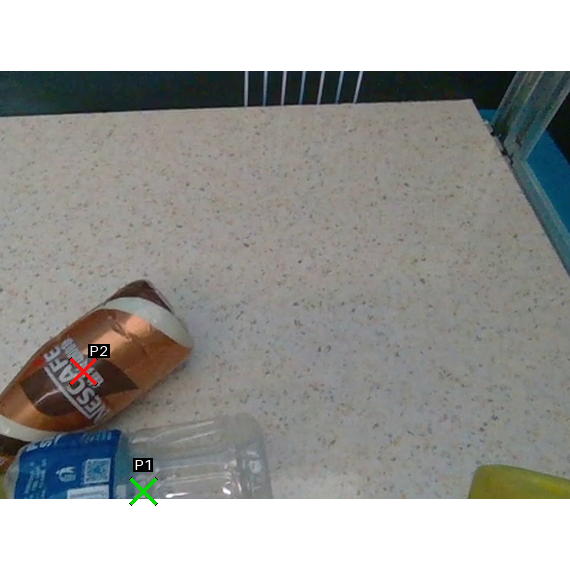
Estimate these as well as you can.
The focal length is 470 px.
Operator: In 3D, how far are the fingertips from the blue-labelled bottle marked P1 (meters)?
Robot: 0.136 metres.
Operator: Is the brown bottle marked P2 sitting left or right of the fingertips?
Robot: The answer is left.
